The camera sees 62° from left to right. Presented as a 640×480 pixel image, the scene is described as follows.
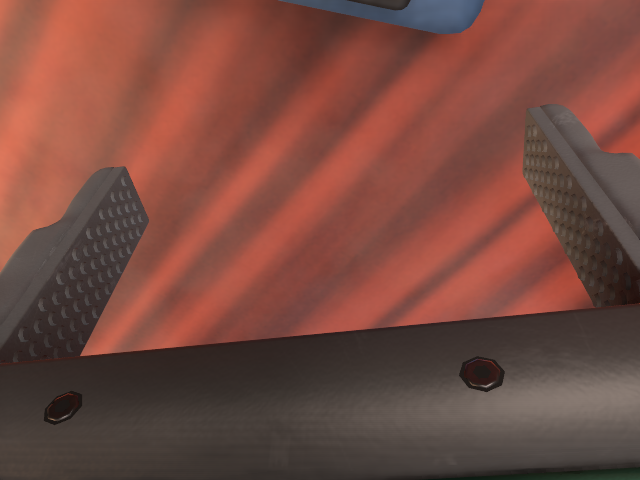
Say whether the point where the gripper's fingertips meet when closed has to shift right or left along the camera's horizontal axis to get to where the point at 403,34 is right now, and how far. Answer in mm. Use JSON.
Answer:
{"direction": "right", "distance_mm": 23}

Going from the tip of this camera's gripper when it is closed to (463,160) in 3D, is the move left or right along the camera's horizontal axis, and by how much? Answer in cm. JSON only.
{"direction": "right", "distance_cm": 4.7}

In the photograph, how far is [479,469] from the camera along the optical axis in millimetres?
51

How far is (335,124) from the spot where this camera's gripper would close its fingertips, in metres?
0.025

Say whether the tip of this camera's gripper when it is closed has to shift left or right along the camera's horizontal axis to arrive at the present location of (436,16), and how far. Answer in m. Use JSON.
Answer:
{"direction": "right", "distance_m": 0.028}

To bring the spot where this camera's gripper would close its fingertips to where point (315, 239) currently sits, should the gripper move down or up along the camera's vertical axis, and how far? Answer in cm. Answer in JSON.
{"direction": "down", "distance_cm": 2.0}

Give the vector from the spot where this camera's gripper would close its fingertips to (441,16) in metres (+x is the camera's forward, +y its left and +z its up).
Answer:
(-0.023, -0.029, 0.034)

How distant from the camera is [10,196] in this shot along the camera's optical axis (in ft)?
0.623

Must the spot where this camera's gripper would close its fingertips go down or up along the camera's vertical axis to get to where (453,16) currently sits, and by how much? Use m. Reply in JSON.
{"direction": "up", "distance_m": 0.034}

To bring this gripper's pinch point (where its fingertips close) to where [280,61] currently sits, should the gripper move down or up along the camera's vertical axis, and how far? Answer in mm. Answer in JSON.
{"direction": "up", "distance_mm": 33}

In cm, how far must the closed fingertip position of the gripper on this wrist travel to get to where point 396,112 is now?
3.4

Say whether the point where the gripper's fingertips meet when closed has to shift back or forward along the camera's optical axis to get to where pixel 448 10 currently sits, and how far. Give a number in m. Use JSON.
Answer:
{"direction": "back", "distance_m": 0.024}

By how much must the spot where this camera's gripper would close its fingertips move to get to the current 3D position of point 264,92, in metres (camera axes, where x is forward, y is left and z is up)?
(0.012, 0.018, 0.025)

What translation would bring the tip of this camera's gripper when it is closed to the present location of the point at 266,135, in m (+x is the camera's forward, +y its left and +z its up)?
(0.021, 0.018, 0.014)

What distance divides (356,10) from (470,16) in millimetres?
28

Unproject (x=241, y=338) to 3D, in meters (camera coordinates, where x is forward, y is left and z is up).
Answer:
(0.229, 0.034, -0.043)

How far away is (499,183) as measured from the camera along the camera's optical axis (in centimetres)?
17.9

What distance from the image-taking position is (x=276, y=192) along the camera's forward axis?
185 mm
